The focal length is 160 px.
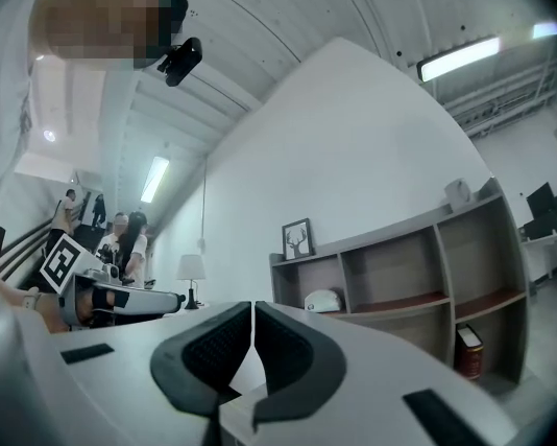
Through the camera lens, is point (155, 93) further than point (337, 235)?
Yes

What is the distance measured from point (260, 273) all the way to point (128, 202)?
3361 mm

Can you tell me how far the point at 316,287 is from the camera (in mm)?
683

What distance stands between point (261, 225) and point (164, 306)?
2.825ft

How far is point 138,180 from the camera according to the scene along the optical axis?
77.83 inches

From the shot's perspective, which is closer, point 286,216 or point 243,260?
point 286,216

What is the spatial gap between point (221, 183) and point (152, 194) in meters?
1.408

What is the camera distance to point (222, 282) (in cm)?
114.6

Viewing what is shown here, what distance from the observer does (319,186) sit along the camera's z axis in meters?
0.778

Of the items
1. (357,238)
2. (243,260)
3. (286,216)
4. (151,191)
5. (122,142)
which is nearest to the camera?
(357,238)

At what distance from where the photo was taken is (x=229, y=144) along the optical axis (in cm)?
155.9

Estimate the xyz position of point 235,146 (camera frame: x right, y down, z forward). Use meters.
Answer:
(-0.421, -0.776, 1.460)

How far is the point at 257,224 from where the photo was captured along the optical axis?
3.343ft

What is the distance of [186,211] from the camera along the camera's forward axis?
204.7cm

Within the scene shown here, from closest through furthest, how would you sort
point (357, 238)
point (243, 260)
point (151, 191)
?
point (357, 238) < point (243, 260) < point (151, 191)

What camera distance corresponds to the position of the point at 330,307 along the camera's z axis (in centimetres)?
52.9

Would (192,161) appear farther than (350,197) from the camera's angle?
Yes

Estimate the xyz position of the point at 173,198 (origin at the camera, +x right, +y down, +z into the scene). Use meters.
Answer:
(-2.043, -0.487, 2.661)

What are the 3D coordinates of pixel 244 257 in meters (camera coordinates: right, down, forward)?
(-0.228, 0.236, 1.036)

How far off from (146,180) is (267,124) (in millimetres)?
1741

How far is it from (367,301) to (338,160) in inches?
24.87

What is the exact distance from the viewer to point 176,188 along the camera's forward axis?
7.960ft

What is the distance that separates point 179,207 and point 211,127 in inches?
55.57
